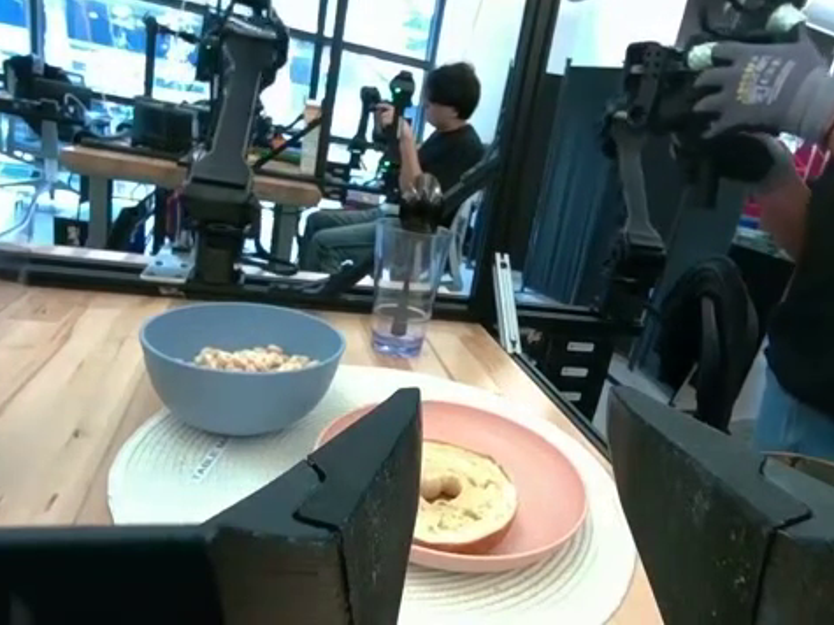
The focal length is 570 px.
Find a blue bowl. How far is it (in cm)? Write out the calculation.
Location: (237, 404)
Edges: (146, 368), (336, 368)
Apparent size = 336 − 146 = 190 px
Actual size ≈ 12.9 cm
Depth = focal length × actual size / apparent size = 570 × 12.9 / 190 = 38.7 cm
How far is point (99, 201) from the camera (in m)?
1.75
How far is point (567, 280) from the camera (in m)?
3.67
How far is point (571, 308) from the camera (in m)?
0.92
